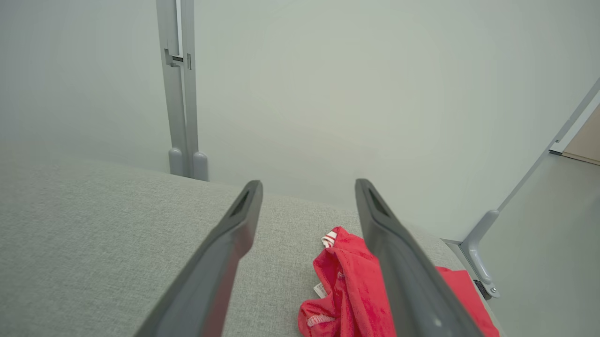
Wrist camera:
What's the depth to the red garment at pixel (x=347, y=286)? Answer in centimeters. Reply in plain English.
In camera coordinates, the red garment at pixel (x=347, y=286) has a depth of 20.1 centimetres.

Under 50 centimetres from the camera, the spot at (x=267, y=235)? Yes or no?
Yes

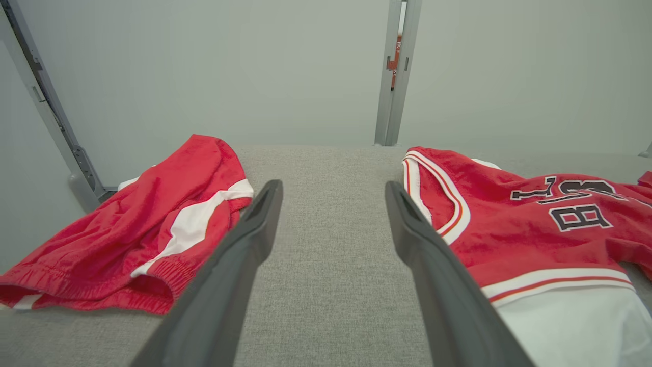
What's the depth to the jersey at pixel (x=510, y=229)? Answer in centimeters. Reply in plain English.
In camera coordinates, the jersey at pixel (x=510, y=229) has a depth of 24.5 centimetres.

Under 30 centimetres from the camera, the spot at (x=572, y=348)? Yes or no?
Yes

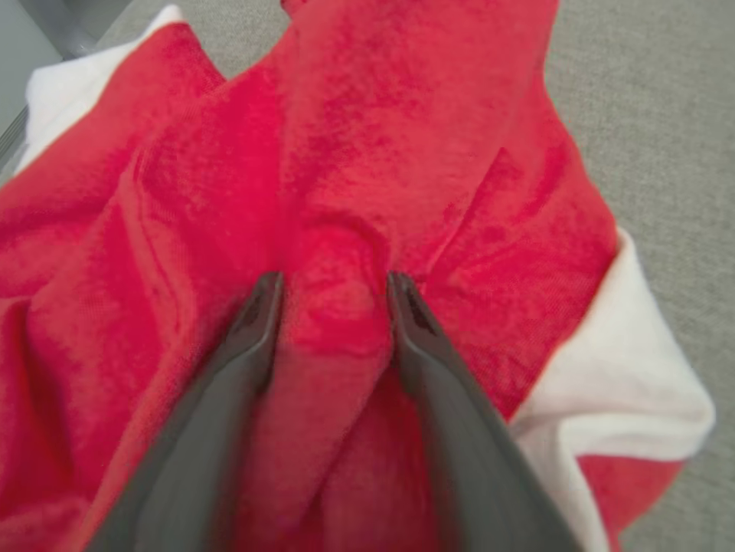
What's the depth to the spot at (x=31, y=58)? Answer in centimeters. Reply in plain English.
In camera coordinates, the spot at (x=31, y=58) has a depth of 38.7 centimetres.

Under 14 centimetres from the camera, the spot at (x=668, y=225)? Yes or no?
Yes

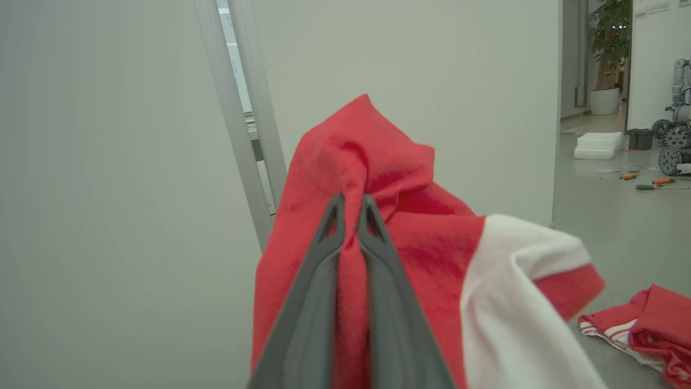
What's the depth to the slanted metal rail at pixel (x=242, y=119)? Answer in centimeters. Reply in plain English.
In camera coordinates, the slanted metal rail at pixel (x=242, y=119) has a depth of 47.5 centimetres.

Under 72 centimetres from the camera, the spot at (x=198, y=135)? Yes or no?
Yes

